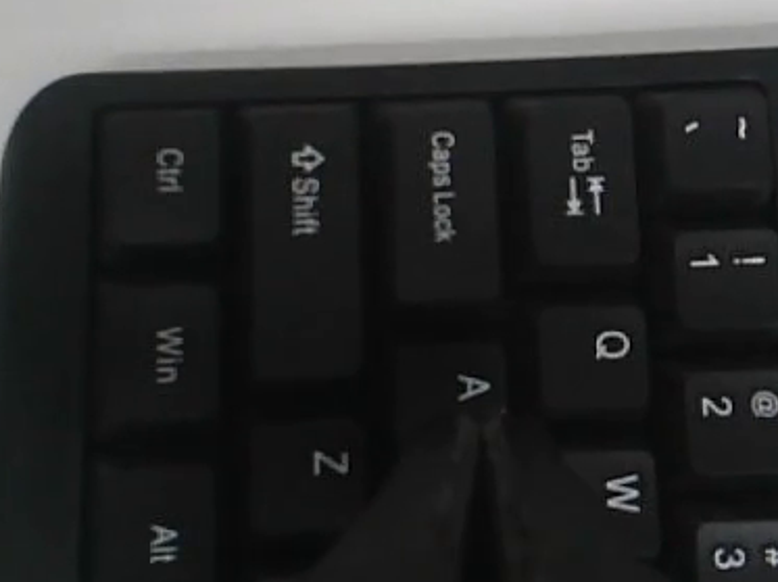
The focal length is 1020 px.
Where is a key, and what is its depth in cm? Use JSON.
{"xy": [303, 203], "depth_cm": 13.7}
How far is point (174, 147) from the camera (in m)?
0.139
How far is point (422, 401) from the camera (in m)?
0.133
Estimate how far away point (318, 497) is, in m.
0.131
